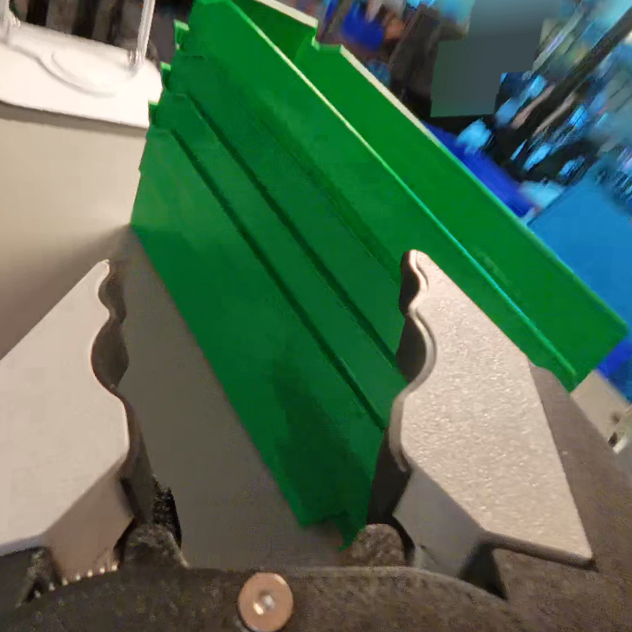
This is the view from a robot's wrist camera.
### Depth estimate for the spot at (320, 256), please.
around 22.1 centimeters

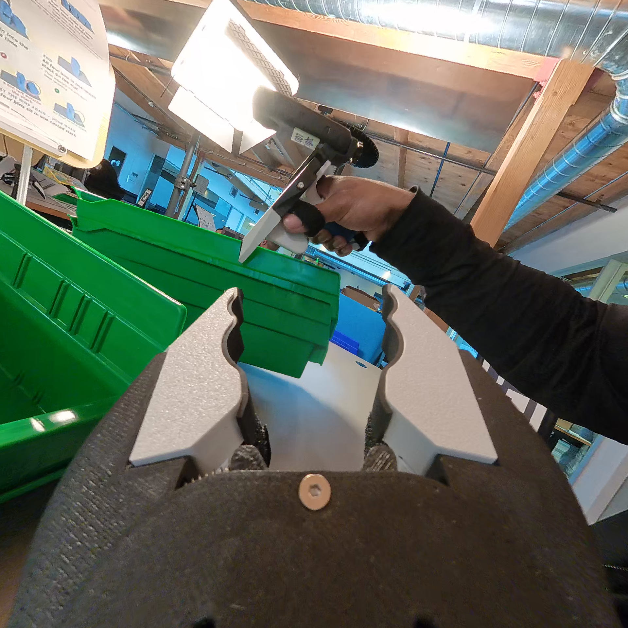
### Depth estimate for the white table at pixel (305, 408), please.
around 32.9 centimeters

